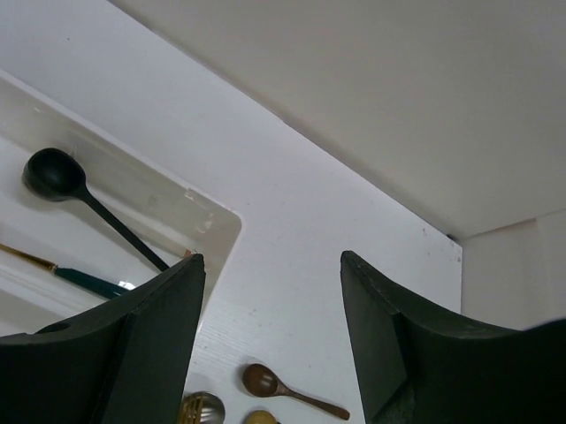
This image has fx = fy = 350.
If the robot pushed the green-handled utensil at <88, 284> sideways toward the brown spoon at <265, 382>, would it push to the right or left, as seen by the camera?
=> right
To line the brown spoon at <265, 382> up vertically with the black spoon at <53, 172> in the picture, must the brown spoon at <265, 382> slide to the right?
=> no
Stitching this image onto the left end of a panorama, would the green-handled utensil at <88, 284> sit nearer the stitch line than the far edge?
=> no
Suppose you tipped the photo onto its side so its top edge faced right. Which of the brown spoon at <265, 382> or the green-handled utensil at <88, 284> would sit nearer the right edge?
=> the green-handled utensil
